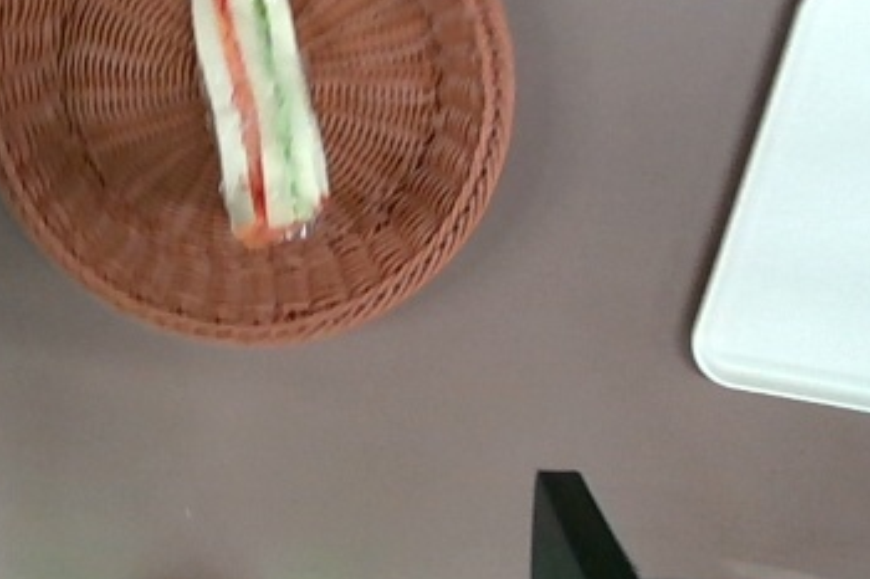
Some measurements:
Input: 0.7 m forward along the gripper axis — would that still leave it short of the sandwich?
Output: no
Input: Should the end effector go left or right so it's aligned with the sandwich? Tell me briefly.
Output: Left!
